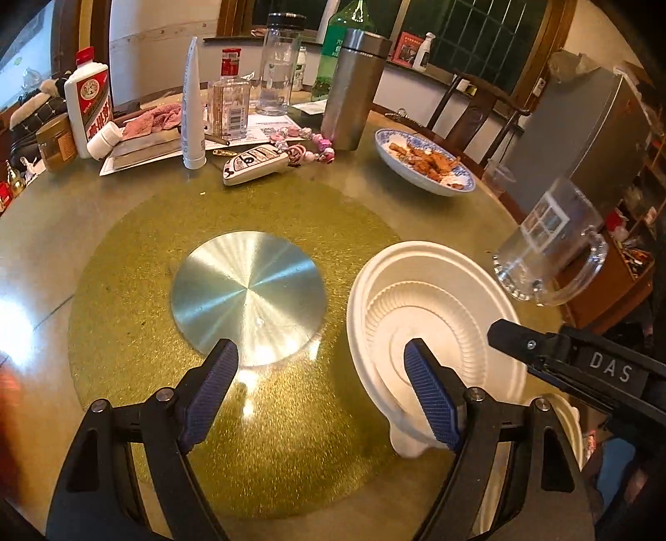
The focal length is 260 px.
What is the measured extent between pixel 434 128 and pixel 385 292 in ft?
4.546

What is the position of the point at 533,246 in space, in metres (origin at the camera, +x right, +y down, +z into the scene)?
(0.231, -0.029, 0.209)

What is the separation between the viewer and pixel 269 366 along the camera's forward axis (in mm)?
164

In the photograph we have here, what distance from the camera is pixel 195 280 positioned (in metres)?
0.184

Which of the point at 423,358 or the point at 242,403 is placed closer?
the point at 423,358

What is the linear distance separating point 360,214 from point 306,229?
0.070 meters

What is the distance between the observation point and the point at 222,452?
12.3 cm

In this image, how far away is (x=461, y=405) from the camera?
2.62 inches

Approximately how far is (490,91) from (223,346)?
1.310 meters

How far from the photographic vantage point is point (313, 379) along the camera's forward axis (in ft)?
0.544

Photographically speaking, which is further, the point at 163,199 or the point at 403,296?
the point at 163,199

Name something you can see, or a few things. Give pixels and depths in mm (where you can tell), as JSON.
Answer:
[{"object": "glass mug", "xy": [550, 250]}, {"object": "key case", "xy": [254, 165], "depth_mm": 256}, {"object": "gold turntable", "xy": [137, 271], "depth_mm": 178}, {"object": "white disposable bowl", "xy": [433, 308], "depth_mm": 206}, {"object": "steel flask", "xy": [354, 88], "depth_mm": 280}]

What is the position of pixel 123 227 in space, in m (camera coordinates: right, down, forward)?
(-0.198, -0.047, 0.199)

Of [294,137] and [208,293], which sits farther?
[294,137]

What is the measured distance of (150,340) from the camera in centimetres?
15.1

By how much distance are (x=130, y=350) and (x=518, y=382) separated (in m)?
0.277

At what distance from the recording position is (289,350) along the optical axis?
172mm

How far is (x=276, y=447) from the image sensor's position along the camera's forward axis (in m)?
0.133
